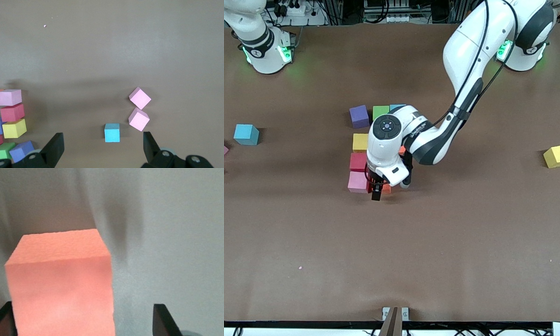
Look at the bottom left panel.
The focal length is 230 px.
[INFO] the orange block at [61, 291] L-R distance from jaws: 10 mm left
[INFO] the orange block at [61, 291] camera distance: 119 mm
